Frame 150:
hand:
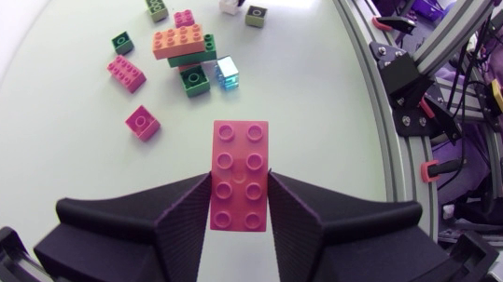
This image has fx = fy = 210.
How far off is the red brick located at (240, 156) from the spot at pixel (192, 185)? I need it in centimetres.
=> 4.4 cm
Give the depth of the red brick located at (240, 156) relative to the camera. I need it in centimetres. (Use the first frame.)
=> 11.8 cm
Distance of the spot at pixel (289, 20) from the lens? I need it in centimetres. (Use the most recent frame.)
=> 32.6 cm
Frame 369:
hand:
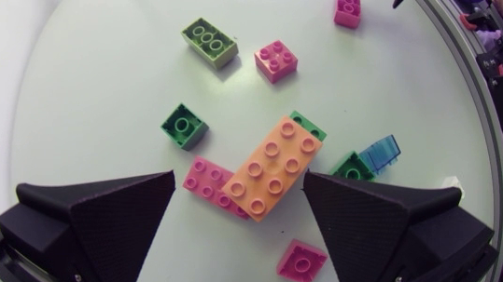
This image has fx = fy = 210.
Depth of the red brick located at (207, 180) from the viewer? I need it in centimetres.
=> 17.2 cm
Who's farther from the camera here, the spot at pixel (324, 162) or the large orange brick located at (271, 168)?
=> the spot at pixel (324, 162)
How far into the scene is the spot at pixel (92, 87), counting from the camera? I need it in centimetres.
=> 22.9 cm
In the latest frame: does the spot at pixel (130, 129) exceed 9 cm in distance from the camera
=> yes
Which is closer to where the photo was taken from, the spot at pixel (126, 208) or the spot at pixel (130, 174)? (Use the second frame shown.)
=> the spot at pixel (126, 208)
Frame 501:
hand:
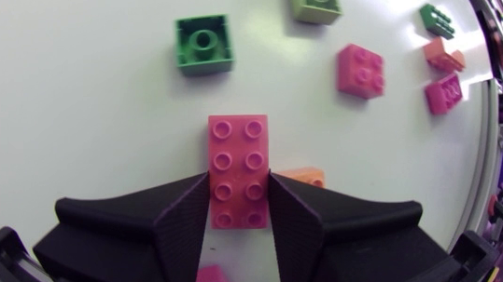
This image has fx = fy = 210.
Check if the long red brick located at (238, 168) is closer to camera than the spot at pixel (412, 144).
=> yes
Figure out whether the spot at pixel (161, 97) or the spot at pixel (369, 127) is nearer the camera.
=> the spot at pixel (161, 97)
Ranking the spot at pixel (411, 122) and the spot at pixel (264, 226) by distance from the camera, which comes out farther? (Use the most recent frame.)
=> the spot at pixel (411, 122)
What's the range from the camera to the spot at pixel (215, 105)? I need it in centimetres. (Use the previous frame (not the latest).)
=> 20.6 cm
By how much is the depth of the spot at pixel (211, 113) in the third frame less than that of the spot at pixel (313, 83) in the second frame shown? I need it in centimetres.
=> 7.4 cm
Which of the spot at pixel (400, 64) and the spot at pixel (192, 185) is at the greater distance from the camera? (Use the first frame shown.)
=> the spot at pixel (400, 64)
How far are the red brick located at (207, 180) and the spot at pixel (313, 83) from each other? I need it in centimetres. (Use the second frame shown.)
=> 13.8 cm
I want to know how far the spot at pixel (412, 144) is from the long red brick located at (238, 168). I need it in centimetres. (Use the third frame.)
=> 16.3 cm
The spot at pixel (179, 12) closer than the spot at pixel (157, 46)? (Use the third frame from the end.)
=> no
